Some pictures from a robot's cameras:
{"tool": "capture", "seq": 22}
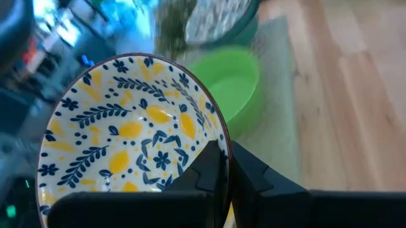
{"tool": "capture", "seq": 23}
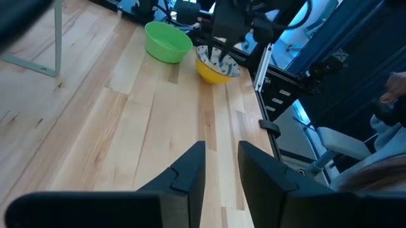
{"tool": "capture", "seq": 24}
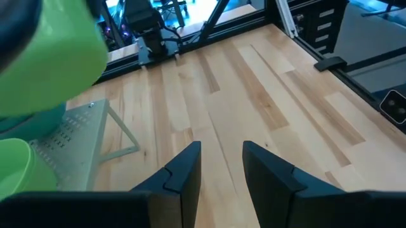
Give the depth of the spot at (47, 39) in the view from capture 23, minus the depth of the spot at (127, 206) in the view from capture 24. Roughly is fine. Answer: 14in
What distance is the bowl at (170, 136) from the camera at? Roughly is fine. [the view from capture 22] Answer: ~6in
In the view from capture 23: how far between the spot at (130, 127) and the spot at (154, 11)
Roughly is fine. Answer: ~16in
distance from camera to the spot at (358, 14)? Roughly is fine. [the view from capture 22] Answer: ~16in
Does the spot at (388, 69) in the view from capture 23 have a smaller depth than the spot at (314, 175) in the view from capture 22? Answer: No
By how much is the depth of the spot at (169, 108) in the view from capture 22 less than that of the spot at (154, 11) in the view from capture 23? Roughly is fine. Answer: 17in
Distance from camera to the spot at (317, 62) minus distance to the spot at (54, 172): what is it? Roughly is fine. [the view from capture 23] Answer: ~18in
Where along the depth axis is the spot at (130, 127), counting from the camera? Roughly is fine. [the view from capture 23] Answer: ~13in
